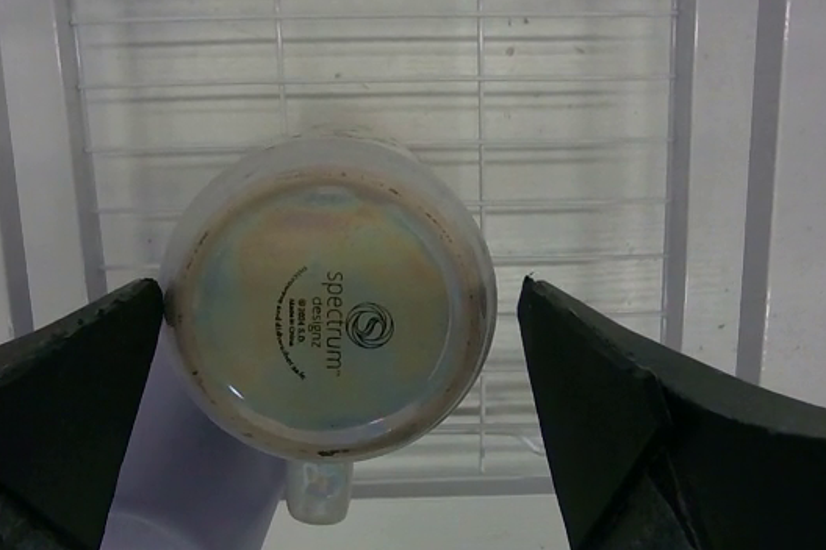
Q: If a scanner read this picture from top to bottom, which of the lavender cup or the white mug would get scanned first?
A: the white mug
Q: In a per-half count of items, which half's total, left or right, does the lavender cup not add to?
A: right
Q: Shifting my gaze from the lavender cup to the white mug in this shot, do my eyes move right or left?
A: right
Q: If the screen darkens row by row starting at the bottom, which of the white mug or the lavender cup goes dark first?
A: the lavender cup
